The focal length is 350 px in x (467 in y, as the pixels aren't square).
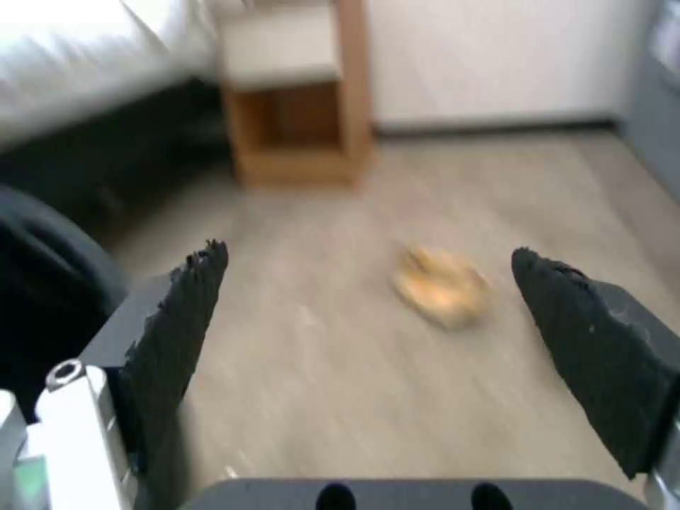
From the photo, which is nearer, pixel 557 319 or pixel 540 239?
pixel 557 319

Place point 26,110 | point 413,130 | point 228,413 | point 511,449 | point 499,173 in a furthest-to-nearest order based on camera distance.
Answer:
point 413,130, point 499,173, point 26,110, point 228,413, point 511,449

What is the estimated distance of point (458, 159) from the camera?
1.09 metres

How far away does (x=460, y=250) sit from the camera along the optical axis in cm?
76.0

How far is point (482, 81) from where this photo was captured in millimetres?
1228

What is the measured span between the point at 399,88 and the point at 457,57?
218mm

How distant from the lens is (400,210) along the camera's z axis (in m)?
0.91

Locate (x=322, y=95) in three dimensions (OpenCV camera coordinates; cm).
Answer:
(-6.2, -45.1, 127.5)

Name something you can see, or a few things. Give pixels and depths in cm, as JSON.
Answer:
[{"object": "crumpled tan paper", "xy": [441, 285], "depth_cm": 62.9}]

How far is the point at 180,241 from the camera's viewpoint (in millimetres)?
950

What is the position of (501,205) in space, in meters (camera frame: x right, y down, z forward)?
(0.413, -0.099, 0.872)

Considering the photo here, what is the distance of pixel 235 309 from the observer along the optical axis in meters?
0.71

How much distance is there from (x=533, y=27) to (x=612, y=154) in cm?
40.0

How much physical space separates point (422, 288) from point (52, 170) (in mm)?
827

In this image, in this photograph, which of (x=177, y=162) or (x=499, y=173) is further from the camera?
(x=177, y=162)

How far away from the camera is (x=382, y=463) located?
456mm

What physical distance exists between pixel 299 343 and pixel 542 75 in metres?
1.11

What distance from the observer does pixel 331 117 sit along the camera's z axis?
4.241 ft
